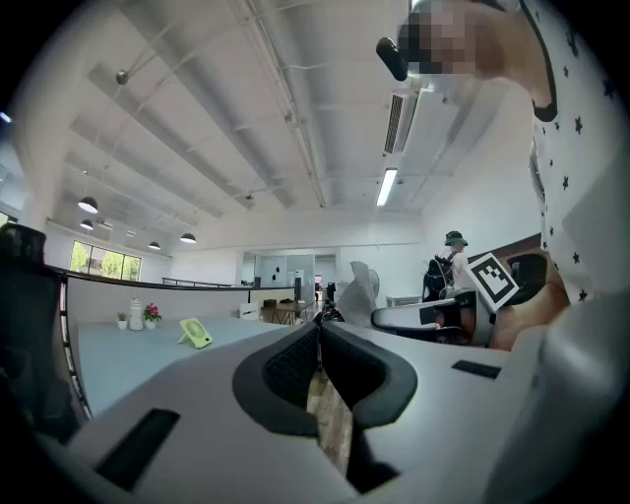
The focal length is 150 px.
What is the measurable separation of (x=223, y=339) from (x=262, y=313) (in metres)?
1.390

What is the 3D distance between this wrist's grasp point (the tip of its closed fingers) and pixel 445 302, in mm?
150

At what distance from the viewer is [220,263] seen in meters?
4.640

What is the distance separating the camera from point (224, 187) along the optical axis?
3527 mm

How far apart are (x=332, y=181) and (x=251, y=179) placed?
2.057 metres

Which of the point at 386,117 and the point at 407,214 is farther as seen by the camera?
the point at 407,214

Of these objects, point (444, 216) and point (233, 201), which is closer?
point (444, 216)

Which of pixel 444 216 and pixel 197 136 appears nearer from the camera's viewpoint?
pixel 197 136

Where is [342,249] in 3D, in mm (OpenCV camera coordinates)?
(719, 23, 4132)

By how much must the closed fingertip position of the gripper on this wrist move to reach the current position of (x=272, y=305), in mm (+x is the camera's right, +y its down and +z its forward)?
(-681, 814, 2018)

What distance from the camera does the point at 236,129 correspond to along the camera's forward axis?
6.458 ft

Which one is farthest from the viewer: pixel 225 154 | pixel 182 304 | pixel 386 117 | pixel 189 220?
pixel 189 220

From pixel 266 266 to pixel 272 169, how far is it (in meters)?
4.166

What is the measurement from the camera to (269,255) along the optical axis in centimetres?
616.3

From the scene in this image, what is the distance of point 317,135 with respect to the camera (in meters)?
2.131

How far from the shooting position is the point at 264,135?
2.204 meters

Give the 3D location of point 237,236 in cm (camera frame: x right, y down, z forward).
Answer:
(-271.2, -41.3, 476.5)

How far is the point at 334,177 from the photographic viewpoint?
117.00 inches

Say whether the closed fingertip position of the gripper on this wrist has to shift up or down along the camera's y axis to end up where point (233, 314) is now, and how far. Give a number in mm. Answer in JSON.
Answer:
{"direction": "down", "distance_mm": 676}

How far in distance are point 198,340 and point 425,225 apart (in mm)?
4848

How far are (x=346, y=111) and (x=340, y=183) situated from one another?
1.741 metres

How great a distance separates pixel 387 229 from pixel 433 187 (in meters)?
1.635

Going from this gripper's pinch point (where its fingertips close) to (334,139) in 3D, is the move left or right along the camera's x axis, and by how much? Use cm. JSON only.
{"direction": "right", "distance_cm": 30.6}

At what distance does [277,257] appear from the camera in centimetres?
621.5

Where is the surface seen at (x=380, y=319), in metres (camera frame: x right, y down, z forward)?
(0.086, 0.095, 0.179)

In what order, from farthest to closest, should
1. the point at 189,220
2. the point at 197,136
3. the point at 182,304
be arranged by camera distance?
the point at 189,220 > the point at 197,136 > the point at 182,304

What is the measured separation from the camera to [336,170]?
121.38 inches
